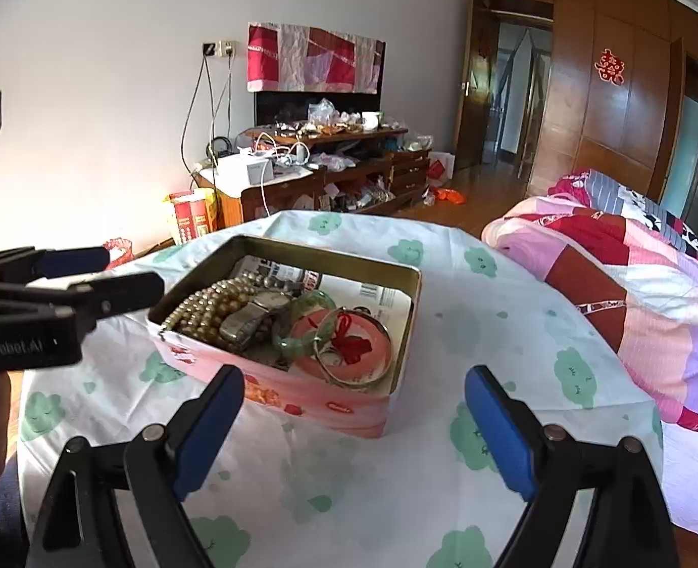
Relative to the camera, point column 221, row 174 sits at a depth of 45.5 inches.
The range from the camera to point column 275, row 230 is 15.3 inches.
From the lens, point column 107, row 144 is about 36.6 inches away.
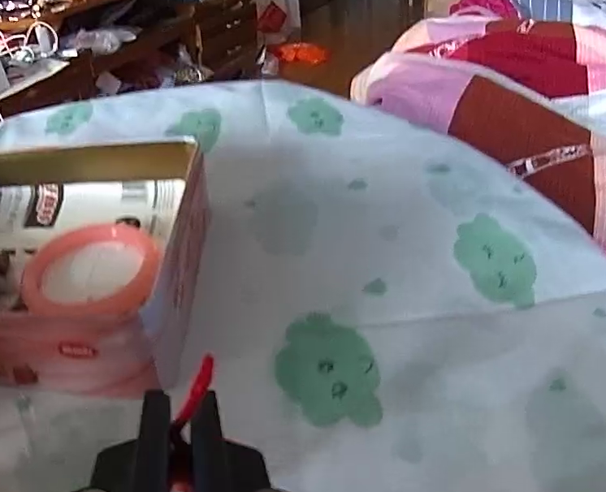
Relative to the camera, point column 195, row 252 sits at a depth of 9.7 inches.
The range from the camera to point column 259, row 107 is 15.6 inches.
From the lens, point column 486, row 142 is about 19.9 inches away.
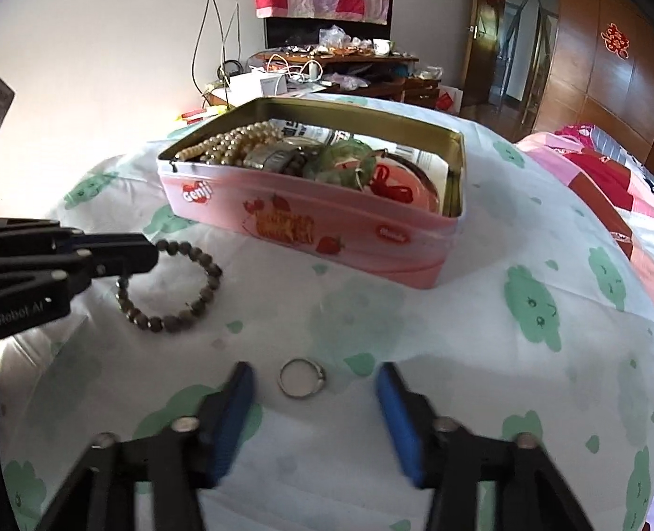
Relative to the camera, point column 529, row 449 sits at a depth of 2.1 inches.
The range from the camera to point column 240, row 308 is 5.5 inches.
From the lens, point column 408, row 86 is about 57.6 inches away.
